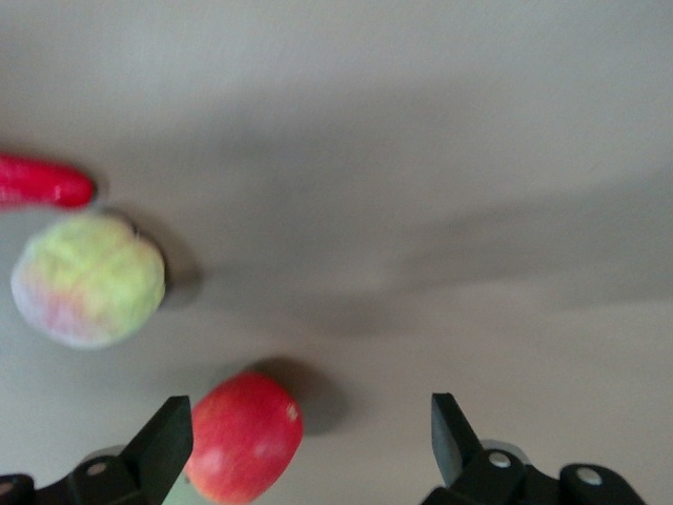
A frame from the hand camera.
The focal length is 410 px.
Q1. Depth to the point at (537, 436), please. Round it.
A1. 25 centimeters

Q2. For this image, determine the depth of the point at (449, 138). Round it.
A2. 18 centimeters

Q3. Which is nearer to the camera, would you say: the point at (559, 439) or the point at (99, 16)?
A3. The point at (99, 16)

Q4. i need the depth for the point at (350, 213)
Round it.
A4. 21 centimeters

